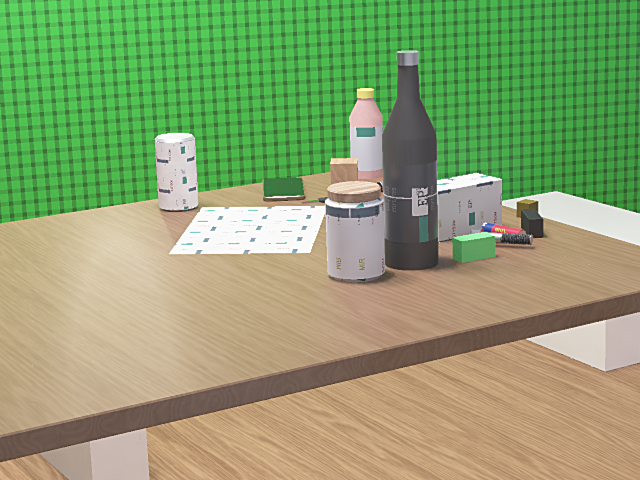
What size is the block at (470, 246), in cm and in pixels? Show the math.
Actual size ≈ 6.2 cm
Endpoints: (452, 250), (494, 243)
Apparent size = √((494 − 452)² + (250 − 243)²) = 43 px
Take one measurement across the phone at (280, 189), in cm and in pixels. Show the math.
Actual size ≈ 7.1 cm
Endpoints: (263, 190), (304, 188)
Apparent size = √((304 − 263)² + (190 − 188)²) = 41 px
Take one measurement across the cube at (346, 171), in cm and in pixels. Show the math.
Actual size ≈ 4.5 cm
Endpoints: (331, 171), (357, 171)
Apparent size = 357 − 331 = 26 px
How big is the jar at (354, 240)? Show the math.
Actual size ≈ 13.8 cm
Endpoints: (353, 181), (356, 281)
Apparent size = √((356 − 353)² + (281 − 181)²) = 100 px
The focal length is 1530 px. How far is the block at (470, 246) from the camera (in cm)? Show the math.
Distance from the camera = focal length × actual size ÷ apparent size = 1530 × 6.2 ÷ 43 = 220.6 cm
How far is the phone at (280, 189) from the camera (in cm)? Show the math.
Distance from the camera = focal length × actual size ÷ apparent size = 1530 × 7.1 ÷ 41 = 265.0 cm
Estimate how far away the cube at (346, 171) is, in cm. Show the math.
Distance from the camera = focal length × actual size ÷ apparent size = 1530 × 4.5 ÷ 26 = 264.8 cm
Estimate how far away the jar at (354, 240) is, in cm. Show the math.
Distance from the camera = focal length × actual size ÷ apparent size = 1530 × 13.8 ÷ 100 = 211.1 cm
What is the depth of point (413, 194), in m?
2.114
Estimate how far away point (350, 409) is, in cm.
407.8
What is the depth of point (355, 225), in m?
2.068
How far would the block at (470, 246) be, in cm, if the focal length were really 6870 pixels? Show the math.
Distance from the camera = focal length × actual size ÷ apparent size = 6870 × 6.2 ÷ 43 = 990.6 cm
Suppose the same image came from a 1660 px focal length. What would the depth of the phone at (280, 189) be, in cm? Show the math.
Distance from the camera = focal length × actual size ÷ apparent size = 1660 × 7.1 ÷ 41 = 287.5 cm
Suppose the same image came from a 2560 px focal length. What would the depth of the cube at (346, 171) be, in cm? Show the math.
Distance from the camera = focal length × actual size ÷ apparent size = 2560 × 4.5 ÷ 26 = 443.1 cm
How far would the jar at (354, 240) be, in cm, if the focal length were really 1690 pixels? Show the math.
Distance from the camera = focal length × actual size ÷ apparent size = 1690 × 13.8 ÷ 100 = 233.2 cm
